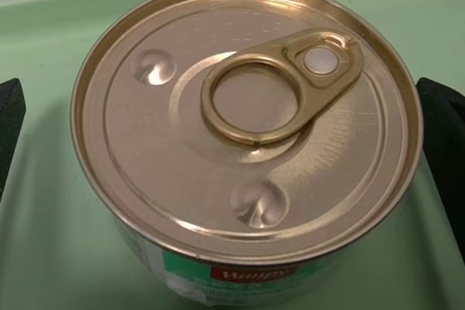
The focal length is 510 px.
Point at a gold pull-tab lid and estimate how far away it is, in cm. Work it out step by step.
Position in the image: (315, 55)
Opposite edges: (202, 113), (362, 63)
Span in the image = √((362 − 202)² + (113 − 63)²) = 168 px
Real span ≈ 3.5 cm
Distance = focal length × real span ÷ span in the image = 510 × 3.5 ÷ 168 = 10.6 cm
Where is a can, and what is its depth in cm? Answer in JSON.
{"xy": [246, 110], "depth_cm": 10.0}
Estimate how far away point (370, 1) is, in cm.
16.4
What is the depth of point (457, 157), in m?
0.098
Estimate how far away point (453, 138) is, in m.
0.100
